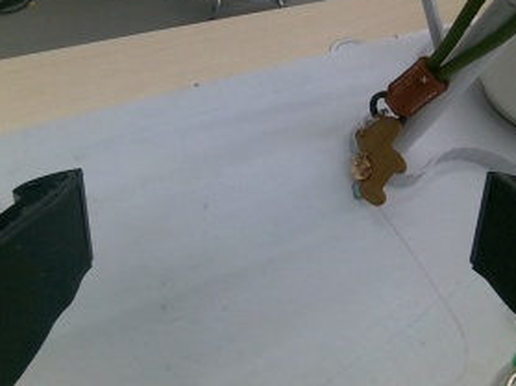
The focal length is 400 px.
**Question:** Compute the real length of the brown tag at (415, 87). Report lengths in centimeters.
**Answer:** 3.1 centimetres

**Question:** Can you estimate how wide the brown tag at (415, 87) actually is in centimeters?
**Answer:** 2.0 centimetres

**Question:** What's the depth of the brown tag at (415, 87) in this frame in centimeters?
**Answer:** 22.7 centimetres

